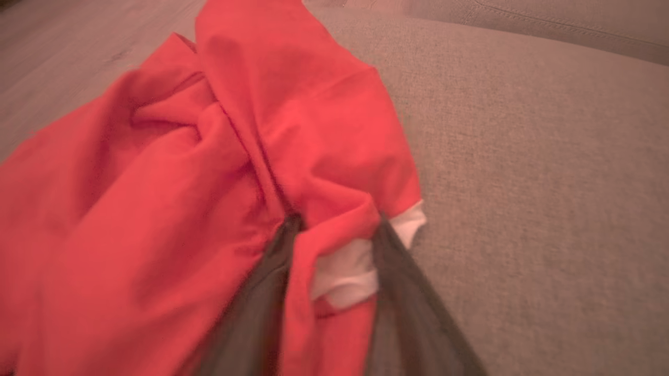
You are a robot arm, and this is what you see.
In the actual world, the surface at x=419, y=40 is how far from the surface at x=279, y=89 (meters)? ~0.124 metres
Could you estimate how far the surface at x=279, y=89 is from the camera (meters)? Roughly 0.103 metres from the viewpoint.
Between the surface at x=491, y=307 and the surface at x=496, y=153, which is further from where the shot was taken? The more distant is the surface at x=496, y=153.
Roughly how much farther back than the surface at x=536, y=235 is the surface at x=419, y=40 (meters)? About 0.077 metres further away.
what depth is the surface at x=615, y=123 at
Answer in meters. Its depth is about 0.126 metres.
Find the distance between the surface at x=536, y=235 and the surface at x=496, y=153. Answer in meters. It's about 0.041 metres.
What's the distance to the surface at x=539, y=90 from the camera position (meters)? Looks like 0.140 metres.
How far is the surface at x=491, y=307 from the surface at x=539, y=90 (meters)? My estimate is 0.131 metres.
